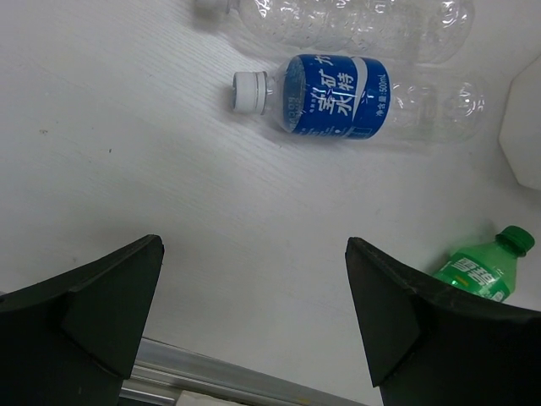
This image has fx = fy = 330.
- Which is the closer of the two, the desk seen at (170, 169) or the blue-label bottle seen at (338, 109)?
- The blue-label bottle.
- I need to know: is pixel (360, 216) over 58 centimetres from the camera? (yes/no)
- No.
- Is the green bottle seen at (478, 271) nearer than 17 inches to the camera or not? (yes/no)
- Yes.
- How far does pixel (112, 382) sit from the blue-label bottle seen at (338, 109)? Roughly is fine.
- 21 centimetres.
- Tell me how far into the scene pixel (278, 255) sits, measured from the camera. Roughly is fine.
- 32 centimetres.
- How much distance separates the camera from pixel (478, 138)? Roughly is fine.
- 34 centimetres.
